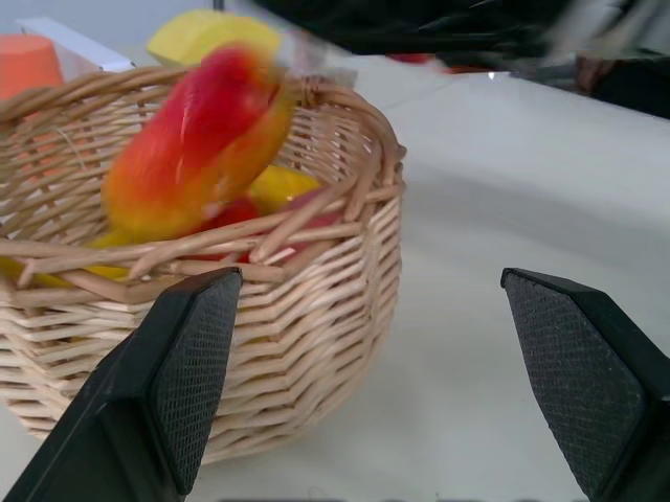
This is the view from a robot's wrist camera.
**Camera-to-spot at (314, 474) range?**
About 16.1 cm from the camera.

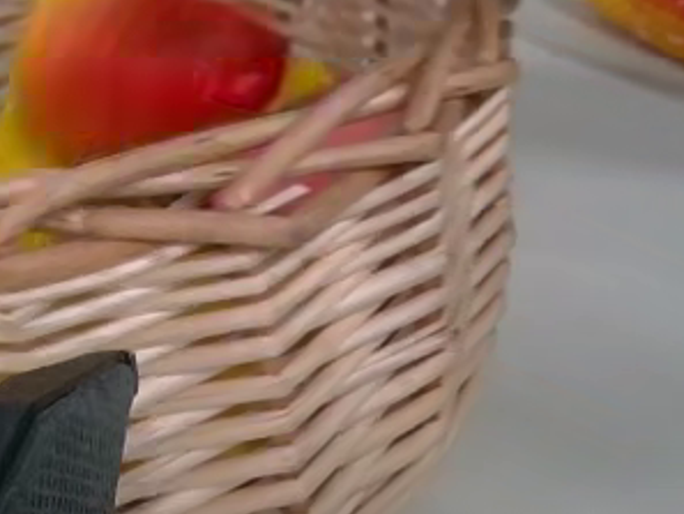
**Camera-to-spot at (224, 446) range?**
About 15.3 cm from the camera.

